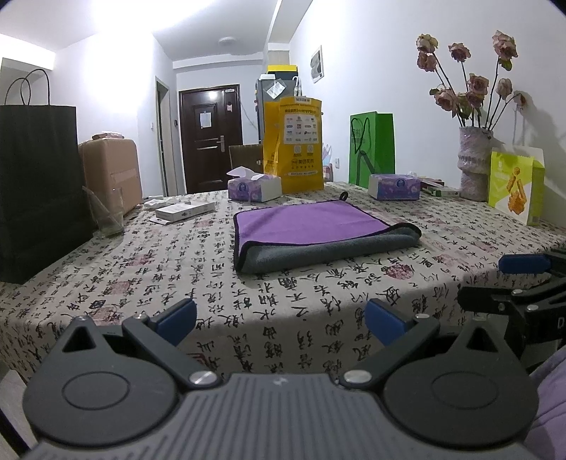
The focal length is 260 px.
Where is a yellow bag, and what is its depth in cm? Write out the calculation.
Position in the image: (295, 160)
Opposite edges: (265, 145), (321, 144)
Size in the image = √((321 − 265)² + (145 − 144)²) = 56 px
True size ≈ 18.7 cm
Distance from the camera = focal length × true size / size in the image = 260 × 18.7 / 56 = 86.8 cm
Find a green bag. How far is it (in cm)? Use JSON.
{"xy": [372, 136], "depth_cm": 81.7}
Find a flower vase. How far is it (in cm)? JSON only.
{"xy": [474, 157], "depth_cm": 64.1}
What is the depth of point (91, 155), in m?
0.515
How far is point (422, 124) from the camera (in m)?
1.057
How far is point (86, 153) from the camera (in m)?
0.508
